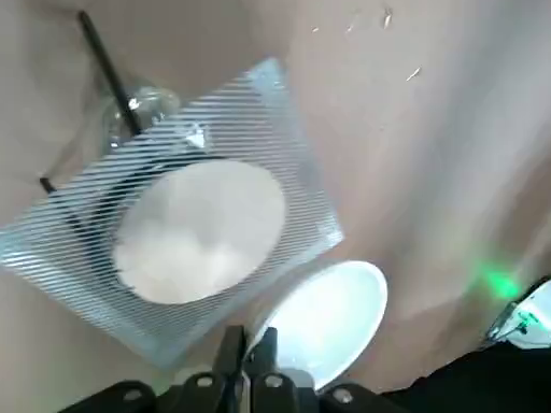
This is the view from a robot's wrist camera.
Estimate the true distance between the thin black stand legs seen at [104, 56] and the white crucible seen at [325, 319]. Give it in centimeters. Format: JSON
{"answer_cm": 19.3}
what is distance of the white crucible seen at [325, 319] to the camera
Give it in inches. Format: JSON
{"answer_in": 6.6}
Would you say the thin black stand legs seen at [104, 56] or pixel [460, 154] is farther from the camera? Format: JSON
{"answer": "pixel [460, 154]"}
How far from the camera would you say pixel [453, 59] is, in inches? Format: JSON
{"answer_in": 15.9}
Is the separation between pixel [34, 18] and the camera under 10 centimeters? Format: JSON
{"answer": false}
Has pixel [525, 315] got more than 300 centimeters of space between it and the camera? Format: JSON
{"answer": false}
